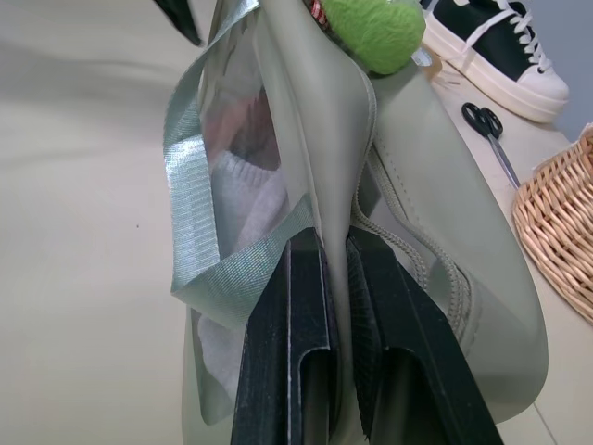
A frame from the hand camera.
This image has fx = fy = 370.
Distance from camera to the point at column 275, row 86: does it exceed 6 cm? yes
Does the point at column 364, row 279 appear closer to the camera than the point at column 460, row 191 in this picture? yes
I'm checking: the point at column 457, row 263 further than 16 cm from the camera? no
Guess how far the point at column 443, row 171 is from the lens. 11.8 cm
Compare the depth of the point at column 572, row 220 and the point at column 263, row 48. Which is farther? the point at column 572, row 220
